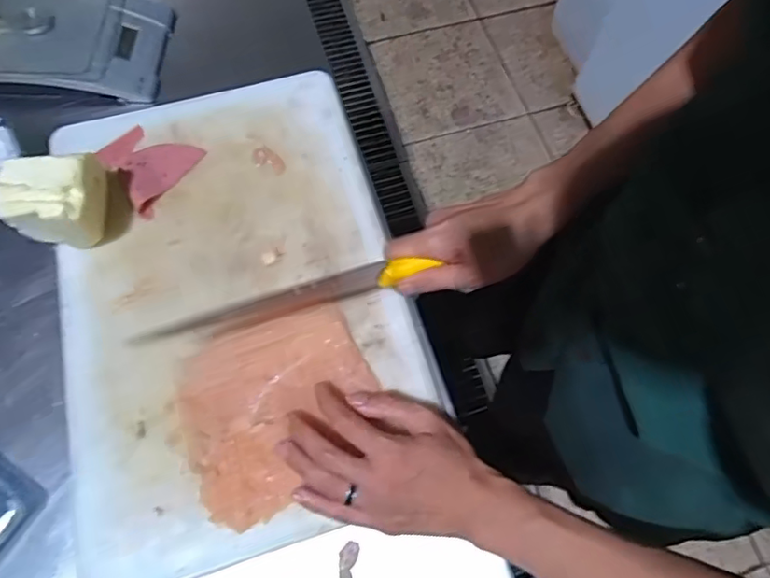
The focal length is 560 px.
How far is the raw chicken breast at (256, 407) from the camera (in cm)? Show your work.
Endpoints: (185, 447), (378, 380)
Real size ≈ 17.0 cm
Size in the image = sqrt((378 - 185)^2 + (447 - 380)^2) = 204 px
Distance = focal length * real size / size in the image = 560 * 17.0 / 204 = 46.7 cm
